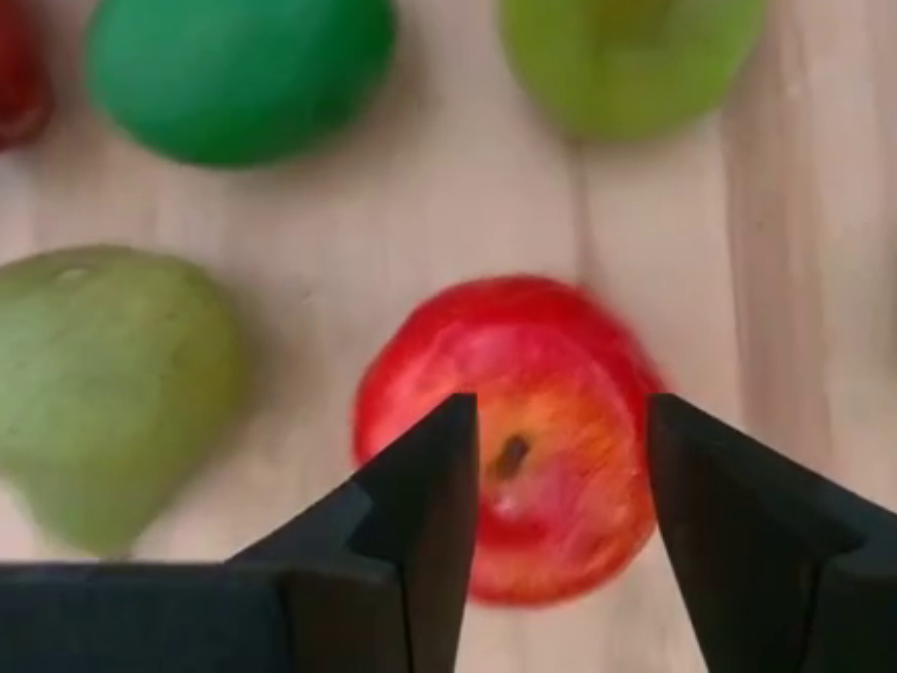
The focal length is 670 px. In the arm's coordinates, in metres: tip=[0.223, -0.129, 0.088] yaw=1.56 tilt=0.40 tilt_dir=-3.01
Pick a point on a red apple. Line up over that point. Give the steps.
Red apple: pixel (511, 431)
Going straight down, the gripper lands at: (556, 407)
Gap right in the image ≈ -0.010 m
Gap up in the image ≈ -0.005 m
Image right, in the arm's axes = (cos(yaw), sin(yaw)) = (cos(1.56), sin(1.56)) = (0.011, 1.000)
Image up, in the arm's axes = (-sin(yaw), cos(yaw)) = (-1.000, 0.011)
Move = gap right · image right + gap up · image up = -0.010 · (0.011, 1.000) + (-0.005) · (-1.000, 0.011) = (0.005, -0.010) m
New position = tip + move = (0.223, -0.129) + (0.005, -0.010) = (0.228, -0.139) m
Distance to move = √(0.005² + (-0.010)²) = 0.011 m
Lined up before moving (within 0.02 m)? 0.011 < 0.02, so yes
